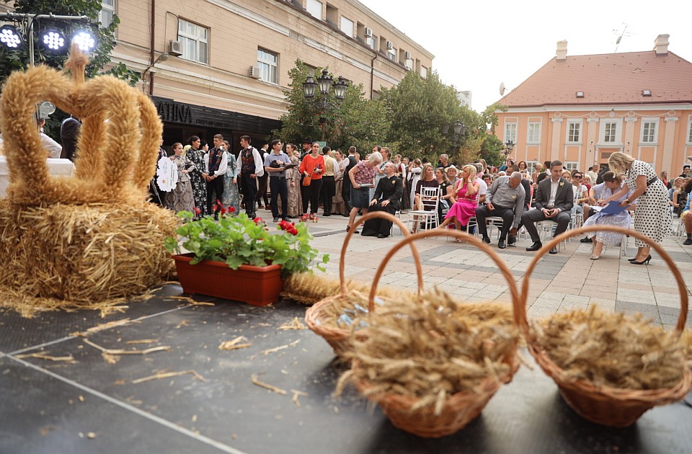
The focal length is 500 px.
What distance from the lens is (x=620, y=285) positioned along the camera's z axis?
19.8ft

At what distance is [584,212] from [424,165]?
3.70m

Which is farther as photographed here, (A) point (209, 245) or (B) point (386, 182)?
(B) point (386, 182)

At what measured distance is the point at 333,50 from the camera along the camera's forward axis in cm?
2422

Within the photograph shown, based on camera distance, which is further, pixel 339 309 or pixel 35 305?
pixel 35 305

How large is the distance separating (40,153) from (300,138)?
1515 centimetres

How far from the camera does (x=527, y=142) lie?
4509 cm

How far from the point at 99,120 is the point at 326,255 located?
2468 millimetres

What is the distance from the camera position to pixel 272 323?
10.4ft

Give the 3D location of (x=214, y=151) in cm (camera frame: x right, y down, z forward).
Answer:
(-293, -168, 1116)

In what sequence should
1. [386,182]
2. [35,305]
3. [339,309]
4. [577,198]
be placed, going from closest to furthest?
[339,309], [35,305], [386,182], [577,198]

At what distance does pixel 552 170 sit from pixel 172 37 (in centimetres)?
1255

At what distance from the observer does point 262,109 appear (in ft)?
65.7

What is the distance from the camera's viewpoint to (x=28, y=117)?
144 inches

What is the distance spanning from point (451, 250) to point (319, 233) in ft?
8.82

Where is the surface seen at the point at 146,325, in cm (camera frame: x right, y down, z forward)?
(-124, 61, 312)

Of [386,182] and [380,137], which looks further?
[380,137]

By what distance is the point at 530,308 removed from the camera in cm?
465

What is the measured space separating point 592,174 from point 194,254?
1730 cm

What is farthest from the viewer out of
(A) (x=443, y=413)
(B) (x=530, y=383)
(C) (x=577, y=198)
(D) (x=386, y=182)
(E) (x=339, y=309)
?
(C) (x=577, y=198)

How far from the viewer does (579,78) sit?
150ft

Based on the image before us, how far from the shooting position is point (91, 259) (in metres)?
3.52

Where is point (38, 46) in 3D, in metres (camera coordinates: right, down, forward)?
(-5.94, -3.49, 9.67)
